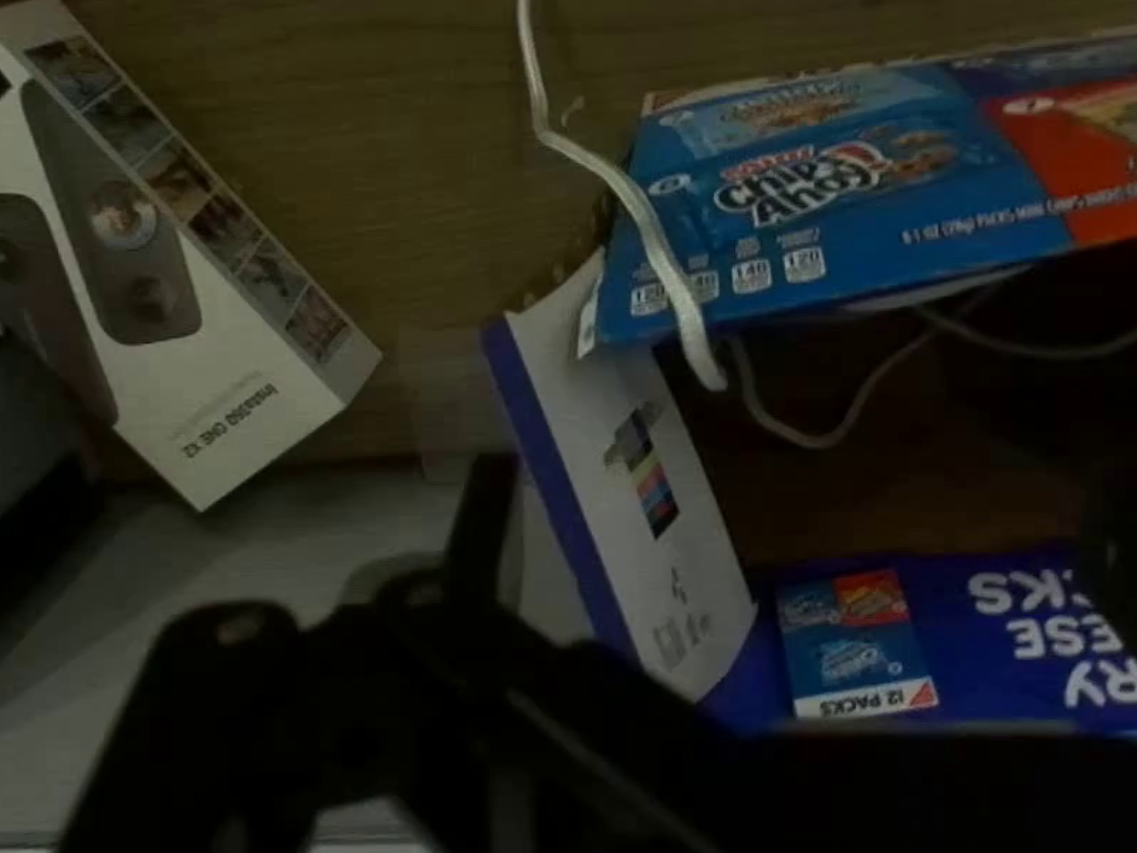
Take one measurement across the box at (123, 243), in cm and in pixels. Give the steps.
Real span: about 12.2 cm
Edges: (21, 338), (208, 166)
Span in pixels = sqrt((208 - 21)^2 + (338 - 166)^2) = 254 px
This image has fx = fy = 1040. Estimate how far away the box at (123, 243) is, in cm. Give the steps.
Distance = focal length * real span / span in pixels = 1040 * 12.2 / 254 = 50.0 cm
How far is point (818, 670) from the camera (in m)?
0.354
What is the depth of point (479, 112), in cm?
49.4
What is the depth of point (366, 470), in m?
0.612
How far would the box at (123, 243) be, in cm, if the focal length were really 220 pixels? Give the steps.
Distance = focal length * real span / span in pixels = 220 * 12.2 / 254 = 10.6 cm
